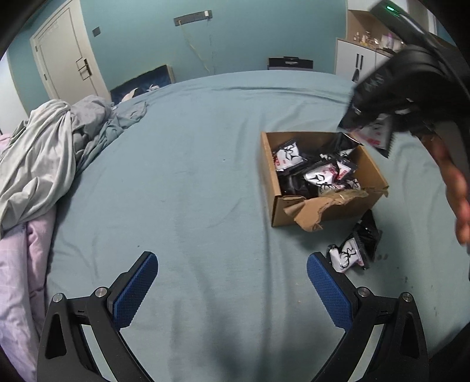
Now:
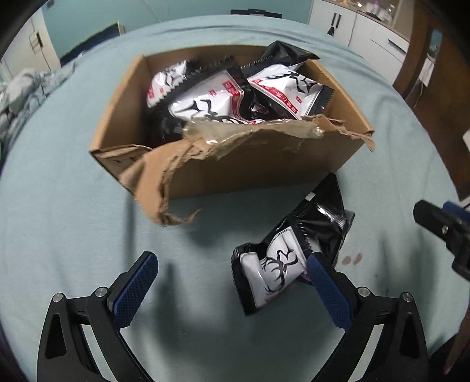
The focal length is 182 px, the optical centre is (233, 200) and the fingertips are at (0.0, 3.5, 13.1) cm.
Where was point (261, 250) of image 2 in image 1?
[339, 248]
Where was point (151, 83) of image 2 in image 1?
[276, 155]
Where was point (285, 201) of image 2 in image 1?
[346, 225]
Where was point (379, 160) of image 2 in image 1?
[397, 198]
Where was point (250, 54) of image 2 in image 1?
[325, 137]
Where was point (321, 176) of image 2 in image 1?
[363, 211]
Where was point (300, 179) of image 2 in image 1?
[352, 215]
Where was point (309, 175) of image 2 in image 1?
[358, 211]
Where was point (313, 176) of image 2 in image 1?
[360, 212]
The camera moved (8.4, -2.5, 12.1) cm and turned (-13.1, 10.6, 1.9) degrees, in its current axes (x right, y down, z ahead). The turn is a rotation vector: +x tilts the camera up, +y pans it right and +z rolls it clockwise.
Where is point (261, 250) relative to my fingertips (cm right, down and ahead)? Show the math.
Match in image 1: (339, 248)
Lens distortion: too large to triangulate
Estimated depth ≈ 11.8 cm
Right of the camera ≈ 1.9 cm
Down from the camera ≈ 3.4 cm
From the fingertips = (right, down, depth) − fingertips = (1.9, 3.4, 11.8) − (0.0, 3.5, 13.1) = (1.9, -0.1, -1.3) cm
Between the fingers? yes
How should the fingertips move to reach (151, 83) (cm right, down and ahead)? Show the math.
Match in image 1: (276, 155)
Lens distortion: too large to triangulate
Estimated depth ≈ 14.0 cm
Right of the camera ≈ -8.2 cm
Down from the camera ≈ -11.6 cm
From the fingertips = (right, down, depth) − fingertips = (-8.2, -11.6, 14.0) − (0.0, 3.5, 13.1) = (-8.2, -15.1, 0.9) cm
Between the fingers? no
